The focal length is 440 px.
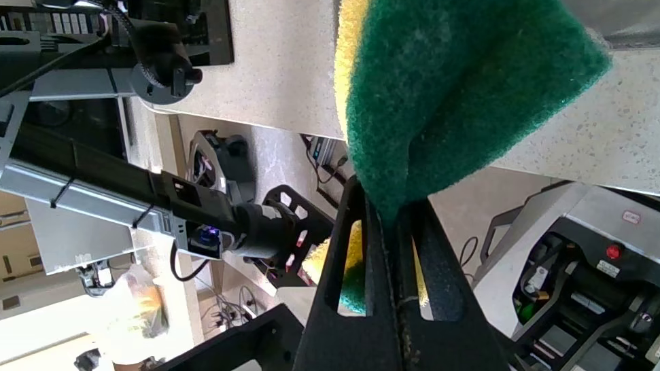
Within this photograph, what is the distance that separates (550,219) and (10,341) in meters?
3.346

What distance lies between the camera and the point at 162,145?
48.77 inches

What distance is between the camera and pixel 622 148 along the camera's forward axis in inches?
12.22

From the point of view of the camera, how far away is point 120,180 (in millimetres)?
493

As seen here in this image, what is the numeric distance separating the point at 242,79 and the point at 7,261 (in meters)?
3.000

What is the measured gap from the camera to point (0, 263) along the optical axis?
9.402 ft

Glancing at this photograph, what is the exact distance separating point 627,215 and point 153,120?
1.176 m

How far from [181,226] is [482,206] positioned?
1014mm

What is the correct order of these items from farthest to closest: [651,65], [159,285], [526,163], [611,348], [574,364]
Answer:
[159,285]
[611,348]
[574,364]
[526,163]
[651,65]

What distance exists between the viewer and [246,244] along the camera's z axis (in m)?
0.655

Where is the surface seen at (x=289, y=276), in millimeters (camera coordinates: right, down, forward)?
(-67, 147, 705)

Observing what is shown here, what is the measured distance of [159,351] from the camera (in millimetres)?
1632

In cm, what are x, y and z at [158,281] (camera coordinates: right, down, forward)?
(-62.1, 34.8, 157.3)

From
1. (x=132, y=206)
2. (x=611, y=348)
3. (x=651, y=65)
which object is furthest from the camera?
(x=611, y=348)

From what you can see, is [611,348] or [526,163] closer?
[526,163]

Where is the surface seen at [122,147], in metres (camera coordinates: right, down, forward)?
(-0.665, -0.121, 1.406)

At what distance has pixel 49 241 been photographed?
1.603 m

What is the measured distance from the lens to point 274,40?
2.160ft

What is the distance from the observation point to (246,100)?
0.756 meters

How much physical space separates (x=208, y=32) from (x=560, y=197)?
0.825 meters

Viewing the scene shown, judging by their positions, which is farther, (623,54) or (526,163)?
(526,163)

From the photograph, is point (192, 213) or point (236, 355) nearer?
point (236, 355)

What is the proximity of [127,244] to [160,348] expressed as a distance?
1.495 ft
